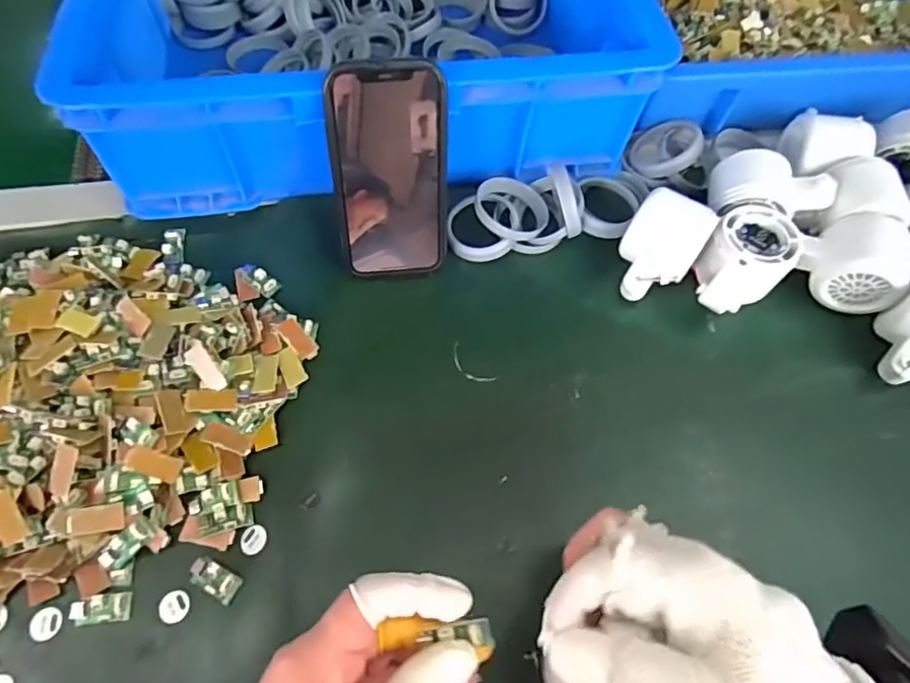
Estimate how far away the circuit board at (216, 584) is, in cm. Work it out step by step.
Endpoints: (192, 564), (236, 594)
Physical size ~ 3.1 cm
Size in pixels = sqrt((236 - 192)**2 + (594 - 564)**2) = 53 px
Focal length ~ 570 px
Depth = focal length * physical size / size in pixels = 570 * 3.1 / 53 = 33.3 cm
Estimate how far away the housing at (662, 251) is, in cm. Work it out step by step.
Endpoints: (689, 197), (626, 299)
Physical size ~ 8.9 cm
Size in pixels = sqrt((689 - 626)**2 + (299 - 197)**2) = 120 px
Depth = focal length * physical size / size in pixels = 570 * 8.9 / 120 = 42.3 cm
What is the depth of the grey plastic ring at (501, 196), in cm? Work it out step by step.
Endpoints: (474, 209), (548, 209)
Physical size ~ 5.8 cm
Size in pixels = 548 - 474 = 74 px
Depth = focal length * physical size / size in pixels = 570 * 5.8 / 74 = 44.7 cm
